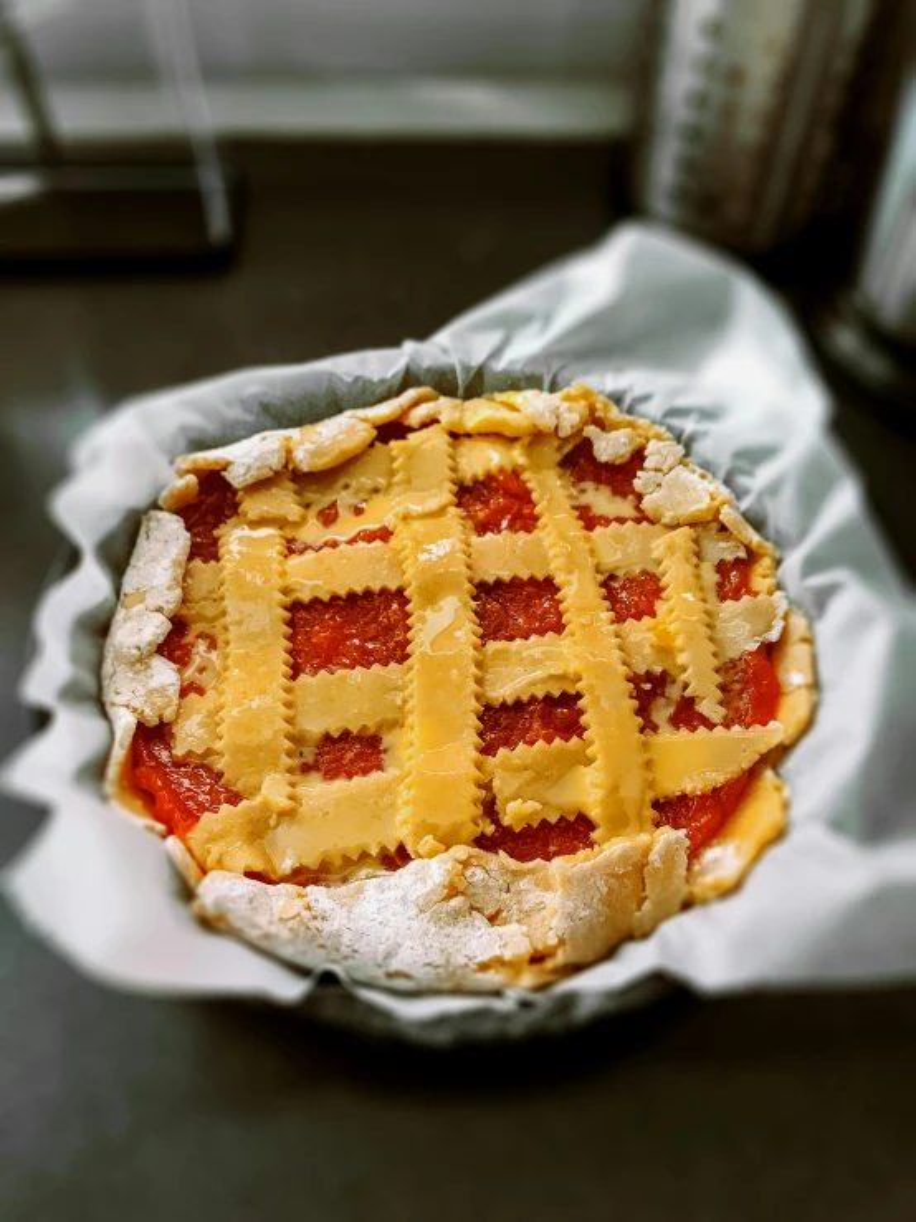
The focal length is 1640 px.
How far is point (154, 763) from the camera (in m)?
0.543
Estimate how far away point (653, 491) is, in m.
0.567
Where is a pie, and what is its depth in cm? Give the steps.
Pixel: (455, 687)
Opposite edges: (108, 692), (812, 682)
Span in pixels = sqrt((812 - 108)**2 + (692 - 682)**2) = 704 px
Physical span ~ 23.5 cm
Distance = focal length * physical span / span in pixels = 1640 * 23.5 / 704 = 54.7 cm
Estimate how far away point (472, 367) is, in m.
0.545
